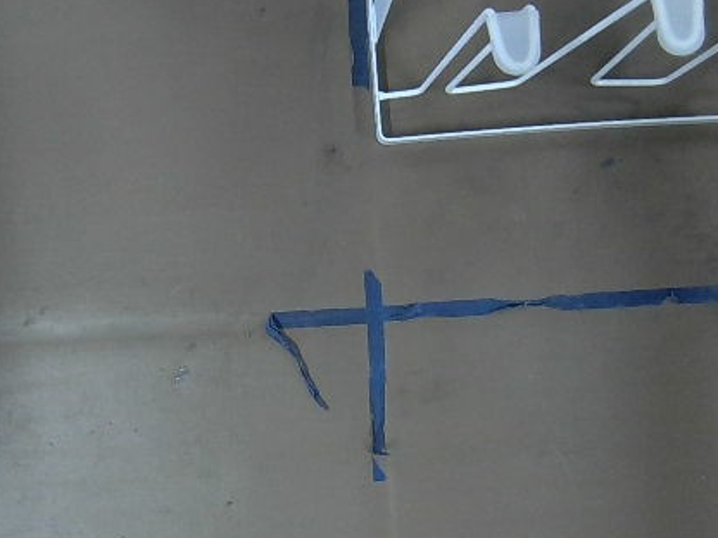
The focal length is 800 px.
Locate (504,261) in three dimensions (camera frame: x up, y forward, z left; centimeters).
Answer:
(0.4, 48.6, -8.7)

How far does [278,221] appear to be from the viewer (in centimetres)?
47.6

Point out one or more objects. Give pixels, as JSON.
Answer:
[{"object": "rack", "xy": [566, 69]}]

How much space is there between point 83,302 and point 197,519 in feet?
0.485

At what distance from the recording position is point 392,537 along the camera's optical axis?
1.586 feet

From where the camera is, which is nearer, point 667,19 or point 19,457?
point 667,19

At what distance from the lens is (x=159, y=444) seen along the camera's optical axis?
472mm

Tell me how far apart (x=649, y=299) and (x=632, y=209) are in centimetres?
5.5

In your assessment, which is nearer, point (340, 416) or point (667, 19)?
point (667, 19)

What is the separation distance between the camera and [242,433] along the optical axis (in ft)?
1.561

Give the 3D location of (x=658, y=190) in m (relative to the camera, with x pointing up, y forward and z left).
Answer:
(0.046, 0.492, -0.178)

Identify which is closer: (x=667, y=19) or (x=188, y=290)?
(x=667, y=19)

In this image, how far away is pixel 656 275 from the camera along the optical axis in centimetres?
49.3

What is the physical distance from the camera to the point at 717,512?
1.633 feet

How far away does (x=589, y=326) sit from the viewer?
1.608ft

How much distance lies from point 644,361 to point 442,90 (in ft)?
0.665

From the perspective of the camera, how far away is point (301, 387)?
47.8 cm

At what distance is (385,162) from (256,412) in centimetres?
16.8
